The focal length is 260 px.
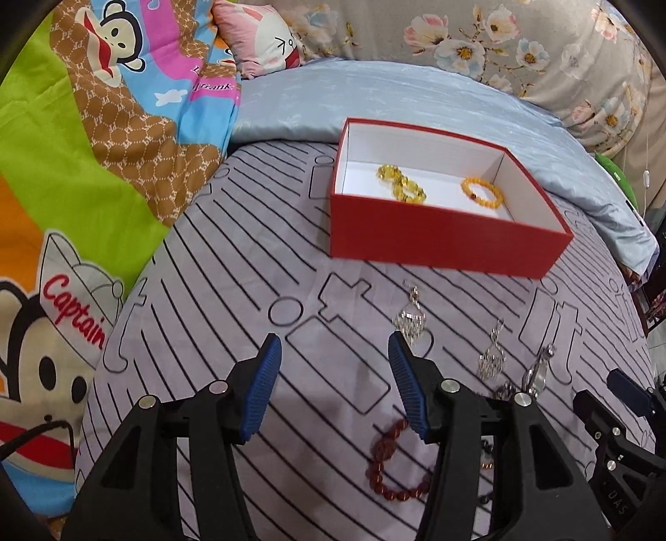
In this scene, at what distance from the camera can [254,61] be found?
0.59 metres

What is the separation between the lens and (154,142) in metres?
0.26

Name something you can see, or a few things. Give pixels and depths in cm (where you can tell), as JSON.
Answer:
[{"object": "orange bead bracelet", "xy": [483, 192]}, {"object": "cartoon monkey blanket", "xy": [83, 145]}, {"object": "yellow bead bracelet", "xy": [402, 183]}, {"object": "light blue quilt", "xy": [416, 100], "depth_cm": 47.0}, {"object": "red box", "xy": [436, 239], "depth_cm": 18.6}, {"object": "dark red bead bracelet", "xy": [395, 466]}]

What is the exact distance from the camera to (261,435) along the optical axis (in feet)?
0.43

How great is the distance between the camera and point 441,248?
194 mm

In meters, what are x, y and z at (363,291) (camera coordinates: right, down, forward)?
(0.024, 0.016, 0.199)

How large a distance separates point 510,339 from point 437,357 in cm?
7.3

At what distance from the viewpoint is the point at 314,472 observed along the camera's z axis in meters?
0.12

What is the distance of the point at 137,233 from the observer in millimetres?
225

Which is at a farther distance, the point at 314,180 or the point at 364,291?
the point at 314,180

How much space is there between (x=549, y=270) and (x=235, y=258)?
33.3cm

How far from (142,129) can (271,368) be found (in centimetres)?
37.4

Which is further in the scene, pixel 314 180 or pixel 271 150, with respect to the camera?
pixel 271 150

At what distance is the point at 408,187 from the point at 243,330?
0.772ft

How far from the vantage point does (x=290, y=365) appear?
16.1 cm

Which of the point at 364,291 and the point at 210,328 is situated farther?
the point at 364,291

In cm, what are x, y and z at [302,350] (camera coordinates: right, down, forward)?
(-2.1, 5.5, 16.8)

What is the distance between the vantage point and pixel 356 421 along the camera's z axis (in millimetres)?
139
